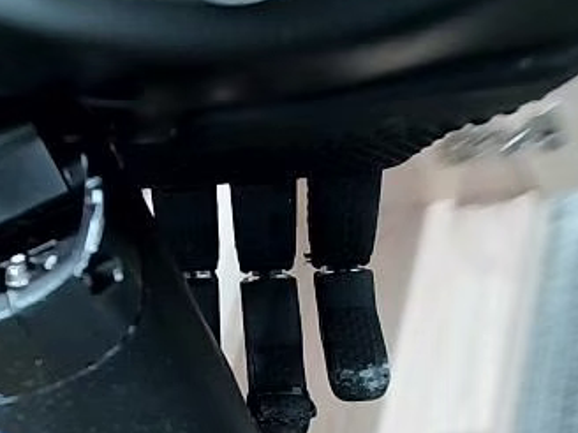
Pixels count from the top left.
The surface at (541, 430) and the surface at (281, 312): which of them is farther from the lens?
surface at (541, 430)
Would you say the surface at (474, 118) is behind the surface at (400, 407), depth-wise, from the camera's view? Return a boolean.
false
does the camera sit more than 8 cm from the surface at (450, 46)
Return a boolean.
false
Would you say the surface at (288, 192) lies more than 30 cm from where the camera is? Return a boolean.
false
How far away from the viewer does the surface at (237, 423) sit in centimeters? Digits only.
7.0
